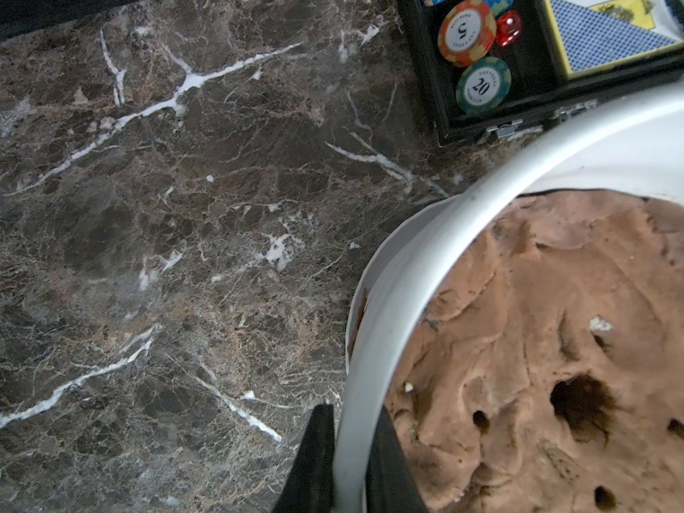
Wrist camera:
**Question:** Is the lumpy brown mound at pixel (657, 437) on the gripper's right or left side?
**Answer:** Right.

